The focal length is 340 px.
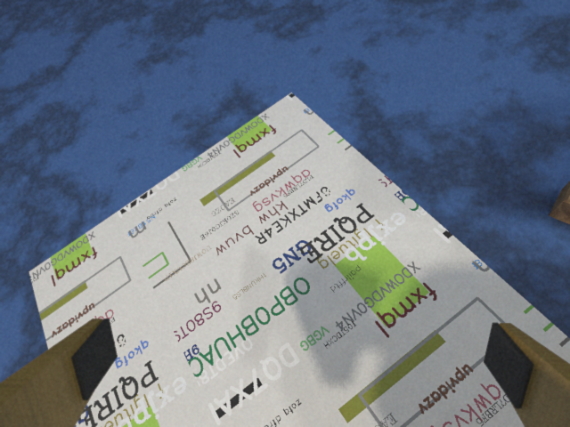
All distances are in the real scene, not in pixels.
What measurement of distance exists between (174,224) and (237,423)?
115mm

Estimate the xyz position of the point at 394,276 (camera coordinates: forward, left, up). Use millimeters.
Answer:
(169, -54, -31)

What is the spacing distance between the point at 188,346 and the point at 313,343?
0.211 ft

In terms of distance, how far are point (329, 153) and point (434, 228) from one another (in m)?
0.07

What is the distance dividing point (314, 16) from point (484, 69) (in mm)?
136

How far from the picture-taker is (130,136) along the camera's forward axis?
0.848 feet

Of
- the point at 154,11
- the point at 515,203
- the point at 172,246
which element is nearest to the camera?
the point at 515,203

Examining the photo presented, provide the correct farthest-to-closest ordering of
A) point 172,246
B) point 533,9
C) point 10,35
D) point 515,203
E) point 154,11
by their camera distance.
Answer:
point 10,35 > point 154,11 > point 533,9 > point 172,246 > point 515,203

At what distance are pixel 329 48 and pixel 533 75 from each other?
132 mm

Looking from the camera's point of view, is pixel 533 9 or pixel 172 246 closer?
pixel 172 246

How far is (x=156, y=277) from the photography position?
19.8 cm

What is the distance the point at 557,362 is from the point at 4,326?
0.26 metres

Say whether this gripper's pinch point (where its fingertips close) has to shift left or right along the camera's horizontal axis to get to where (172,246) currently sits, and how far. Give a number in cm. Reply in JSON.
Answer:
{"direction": "left", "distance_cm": 7.0}

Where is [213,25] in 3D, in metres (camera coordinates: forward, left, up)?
(0.301, 0.063, 0.165)

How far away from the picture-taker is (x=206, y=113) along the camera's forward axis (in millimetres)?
252

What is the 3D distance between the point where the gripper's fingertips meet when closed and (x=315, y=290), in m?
0.09

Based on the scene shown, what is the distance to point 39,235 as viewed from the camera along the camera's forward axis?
0.764 feet

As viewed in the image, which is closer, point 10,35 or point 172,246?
point 172,246

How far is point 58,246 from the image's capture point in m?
0.23

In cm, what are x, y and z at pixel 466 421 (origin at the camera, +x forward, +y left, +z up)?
(13.7, -7.2, -8.3)

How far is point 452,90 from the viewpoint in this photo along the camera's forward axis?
0.699 feet

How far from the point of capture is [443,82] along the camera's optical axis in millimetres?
217

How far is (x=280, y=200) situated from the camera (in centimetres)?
20.3

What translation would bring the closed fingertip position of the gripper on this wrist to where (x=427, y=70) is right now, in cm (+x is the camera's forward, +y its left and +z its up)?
(13.5, -9.0, 12.7)

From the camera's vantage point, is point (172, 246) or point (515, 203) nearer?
point (515, 203)

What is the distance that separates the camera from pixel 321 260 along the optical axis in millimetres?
181
